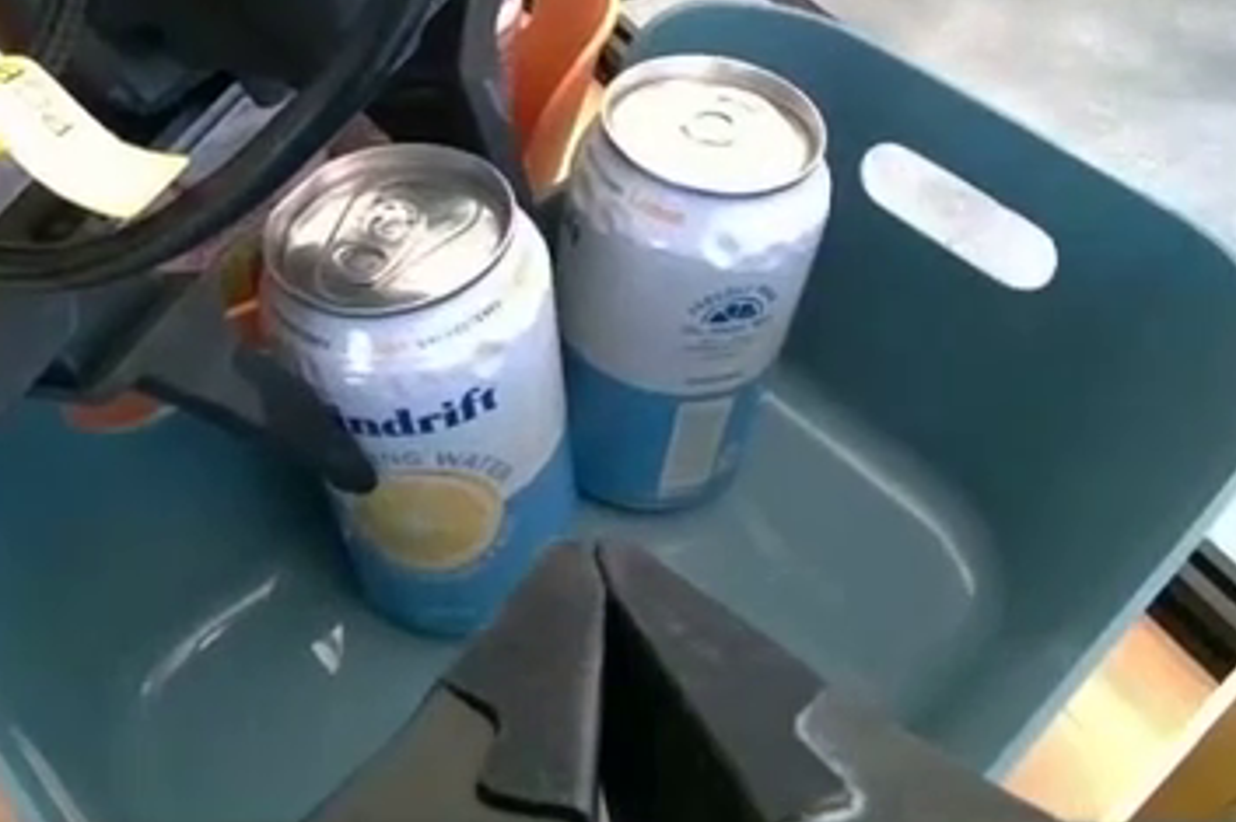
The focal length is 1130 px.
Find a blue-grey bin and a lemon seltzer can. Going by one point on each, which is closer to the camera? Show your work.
Blue-grey bin: at (1059, 348), depth: about 30.2 cm
Lemon seltzer can: at (411, 390), depth: about 24.1 cm
Compare the depths: 24.1 < 30.2
Closer to the camera: lemon seltzer can
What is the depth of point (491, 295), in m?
0.24
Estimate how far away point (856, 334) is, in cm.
35.3
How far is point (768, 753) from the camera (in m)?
0.07
